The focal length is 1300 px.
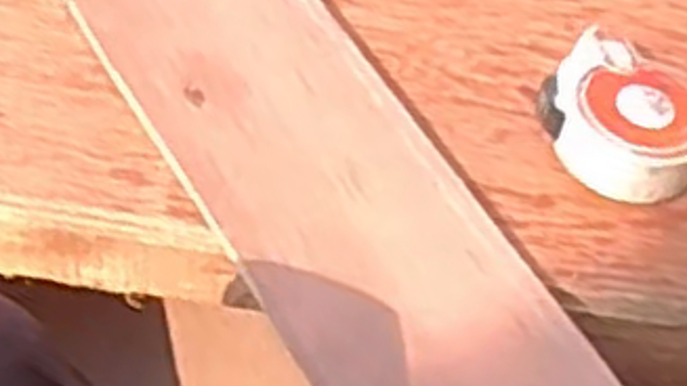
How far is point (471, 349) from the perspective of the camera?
514mm

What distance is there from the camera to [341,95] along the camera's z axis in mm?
575

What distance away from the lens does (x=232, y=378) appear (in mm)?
773

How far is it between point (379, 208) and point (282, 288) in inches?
2.23

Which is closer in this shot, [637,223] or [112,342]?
[637,223]

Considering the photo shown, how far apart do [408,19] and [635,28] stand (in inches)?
4.32

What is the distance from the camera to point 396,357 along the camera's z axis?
506mm

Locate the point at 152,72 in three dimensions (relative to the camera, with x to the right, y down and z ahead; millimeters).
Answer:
(-86, -54, 580)

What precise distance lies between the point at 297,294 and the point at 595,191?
0.465ft

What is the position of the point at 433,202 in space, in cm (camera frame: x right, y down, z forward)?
(3.8, 0.4, 54.9)

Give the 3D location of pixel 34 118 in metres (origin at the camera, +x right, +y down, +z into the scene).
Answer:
(-0.137, -0.033, 0.571)

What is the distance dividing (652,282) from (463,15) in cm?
16.1

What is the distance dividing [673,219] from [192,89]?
0.711 feet

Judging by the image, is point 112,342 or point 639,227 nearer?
point 639,227

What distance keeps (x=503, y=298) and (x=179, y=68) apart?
17.7cm

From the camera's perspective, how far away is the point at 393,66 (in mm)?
603

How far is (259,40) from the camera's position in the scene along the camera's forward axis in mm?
588

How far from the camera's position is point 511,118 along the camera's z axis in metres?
0.595

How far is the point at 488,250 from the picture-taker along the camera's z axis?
0.539 m

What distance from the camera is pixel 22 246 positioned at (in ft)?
1.887
